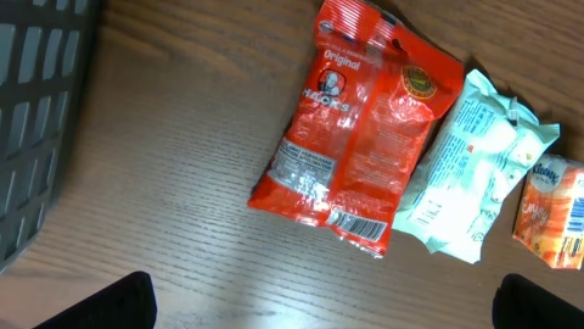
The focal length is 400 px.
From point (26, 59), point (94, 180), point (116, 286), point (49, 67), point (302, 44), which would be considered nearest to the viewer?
point (116, 286)

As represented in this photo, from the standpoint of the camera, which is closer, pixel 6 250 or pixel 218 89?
pixel 6 250

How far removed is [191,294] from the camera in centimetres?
32.7

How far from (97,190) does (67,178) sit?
2.3 centimetres

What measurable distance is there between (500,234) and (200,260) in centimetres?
24.6

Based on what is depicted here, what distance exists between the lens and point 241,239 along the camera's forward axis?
1.037 feet

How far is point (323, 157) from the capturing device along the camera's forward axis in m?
0.27

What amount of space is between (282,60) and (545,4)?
0.20 metres

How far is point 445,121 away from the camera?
27.6 centimetres

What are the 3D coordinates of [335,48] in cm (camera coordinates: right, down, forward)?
(2.8, -7.5, 25.1)

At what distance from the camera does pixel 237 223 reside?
12.32 inches

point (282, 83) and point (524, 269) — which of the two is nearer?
point (282, 83)

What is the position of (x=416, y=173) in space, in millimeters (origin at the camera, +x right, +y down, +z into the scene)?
(93, 7, 288)

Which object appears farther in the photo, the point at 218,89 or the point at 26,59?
the point at 218,89

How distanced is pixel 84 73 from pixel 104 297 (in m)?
0.25

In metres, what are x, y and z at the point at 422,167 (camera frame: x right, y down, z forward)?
(0.096, 0.002, 0.285)

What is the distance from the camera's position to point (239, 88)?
0.29 m

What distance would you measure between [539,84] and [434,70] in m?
0.09

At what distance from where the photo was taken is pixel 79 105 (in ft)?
0.95

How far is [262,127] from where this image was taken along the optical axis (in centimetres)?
29.5

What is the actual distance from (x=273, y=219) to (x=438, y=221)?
0.13 m

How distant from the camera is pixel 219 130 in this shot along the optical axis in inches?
11.62

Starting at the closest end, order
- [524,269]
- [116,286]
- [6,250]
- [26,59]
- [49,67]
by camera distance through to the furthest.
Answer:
[116,286], [26,59], [49,67], [6,250], [524,269]
